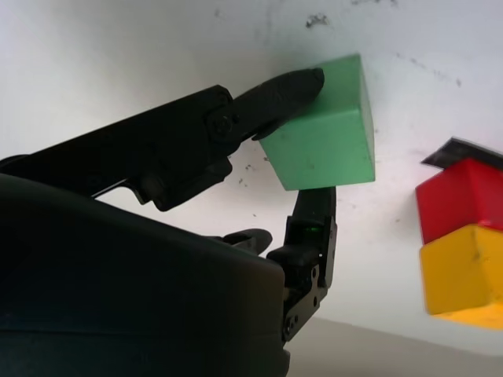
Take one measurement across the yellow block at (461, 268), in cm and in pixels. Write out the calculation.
True size: about 5.6 cm
Edge pixels: (461, 228), (461, 321)
Size in the image = 321 - 228 = 93 px
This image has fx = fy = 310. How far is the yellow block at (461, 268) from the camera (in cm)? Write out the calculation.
Depth = focal length * true size / size in the image = 310 * 5.6 / 93 = 18.7 cm
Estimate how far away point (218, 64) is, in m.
0.169
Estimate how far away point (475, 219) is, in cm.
18.2
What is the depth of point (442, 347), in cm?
78.9
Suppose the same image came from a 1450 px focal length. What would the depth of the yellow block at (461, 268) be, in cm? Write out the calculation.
Depth = focal length * true size / size in the image = 1450 * 5.6 / 93 = 87.3 cm
